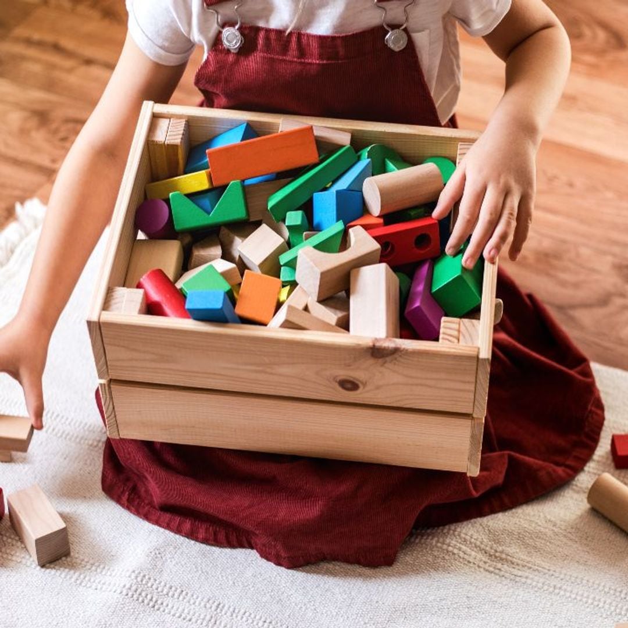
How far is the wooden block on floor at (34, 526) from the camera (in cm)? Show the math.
Opposite edges: (17, 491), (60, 559)
Real span: about 8.5 cm
Span in pixels = sqrt((60 - 17)^2 + (559 - 491)^2) = 80 px
Focal length: about 960 px
Distance = focal length * real span / span in pixels = 960 * 8.5 / 80 = 102.0 cm
